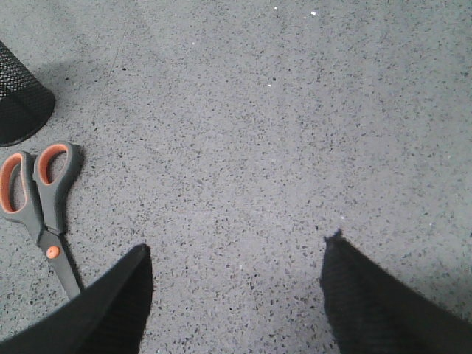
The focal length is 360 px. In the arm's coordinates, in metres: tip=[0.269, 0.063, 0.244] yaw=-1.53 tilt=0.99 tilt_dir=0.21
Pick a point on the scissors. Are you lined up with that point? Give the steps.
Scissors: pixel (41, 213)
Where the gripper would land if it went straight down: (296, 338)
Offset right in the picture ≈ -0.199 m
Offset up in the picture ≈ 0.108 m
Picture right, in the arm's axes = (cos(yaw), sin(yaw)) = (cos(-1.53), sin(-1.53)) = (0.041, -0.999)
Picture up, in the arm's axes = (-sin(yaw), cos(yaw)) = (0.999, 0.041)
Move = offset right * picture right + offset up * picture up = -0.199 * (0.041, -0.999) + 0.108 * (0.999, 0.041) = (0.100, 0.203) m
Target = tip + move = (0.269, 0.063) + (0.100, 0.203) = (0.369, 0.266) m
Length of the move = sqrt(0.100^2 + 0.203^2) = 0.226 m
Lined up (within 0.02 m)? 0.226 >= 0.02, so no
